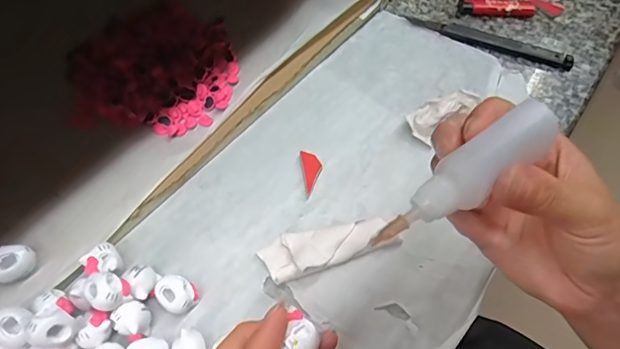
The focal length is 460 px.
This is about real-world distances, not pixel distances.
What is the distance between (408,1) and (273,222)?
29.6cm

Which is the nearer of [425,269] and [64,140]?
[425,269]

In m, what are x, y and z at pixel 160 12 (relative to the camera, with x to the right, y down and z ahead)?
(-0.139, -0.150, 0.423)

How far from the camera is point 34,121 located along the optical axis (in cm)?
36.4

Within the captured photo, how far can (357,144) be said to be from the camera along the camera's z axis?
374 mm

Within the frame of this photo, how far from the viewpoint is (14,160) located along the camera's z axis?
13.60 inches

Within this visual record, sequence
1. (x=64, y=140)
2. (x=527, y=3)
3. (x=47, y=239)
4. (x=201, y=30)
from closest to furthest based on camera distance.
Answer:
(x=47, y=239) < (x=64, y=140) < (x=201, y=30) < (x=527, y=3)

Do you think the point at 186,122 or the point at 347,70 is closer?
the point at 186,122

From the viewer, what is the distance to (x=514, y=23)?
470 millimetres

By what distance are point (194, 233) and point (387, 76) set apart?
0.223m

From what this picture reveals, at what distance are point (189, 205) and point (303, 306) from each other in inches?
4.47

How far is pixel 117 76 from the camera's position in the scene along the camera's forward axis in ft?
1.229

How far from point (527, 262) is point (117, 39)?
14.38 inches

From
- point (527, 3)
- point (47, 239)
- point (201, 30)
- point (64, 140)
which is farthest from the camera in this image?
point (527, 3)

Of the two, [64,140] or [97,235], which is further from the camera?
[64,140]

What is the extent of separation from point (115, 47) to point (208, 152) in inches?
5.36

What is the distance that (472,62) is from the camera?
434mm

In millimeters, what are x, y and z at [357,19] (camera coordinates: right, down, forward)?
(45, -148, 438)

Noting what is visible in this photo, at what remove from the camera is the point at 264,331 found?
17.8 centimetres

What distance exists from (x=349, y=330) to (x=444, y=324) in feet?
0.209

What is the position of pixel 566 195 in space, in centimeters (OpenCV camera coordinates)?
(10.5, 0.8, 18.6)

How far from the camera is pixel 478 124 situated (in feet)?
0.625

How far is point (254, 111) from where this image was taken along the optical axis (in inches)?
14.69
